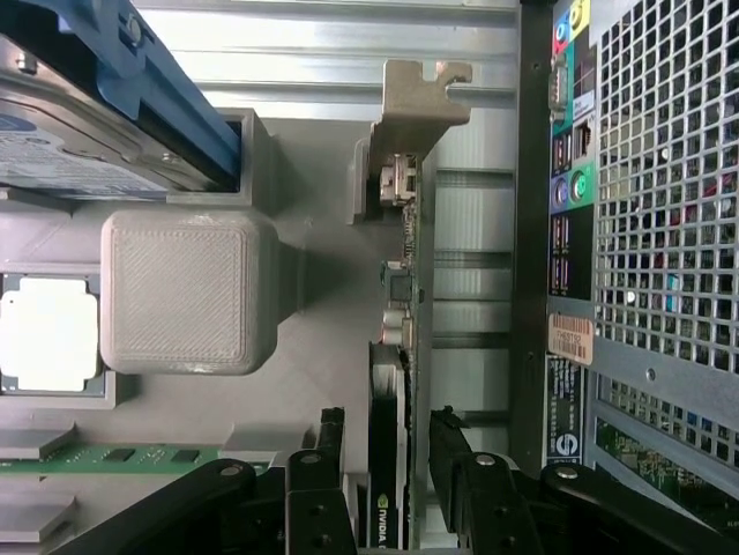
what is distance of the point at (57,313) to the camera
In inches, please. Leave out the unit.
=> 7.8
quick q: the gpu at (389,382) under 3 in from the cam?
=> No
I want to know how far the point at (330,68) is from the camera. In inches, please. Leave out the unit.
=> 8.7
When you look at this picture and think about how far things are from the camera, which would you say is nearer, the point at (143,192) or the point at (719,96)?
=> point at (719,96)
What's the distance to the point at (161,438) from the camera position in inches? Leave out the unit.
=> 8.5
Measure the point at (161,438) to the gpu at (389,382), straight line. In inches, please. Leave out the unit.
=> 5.3
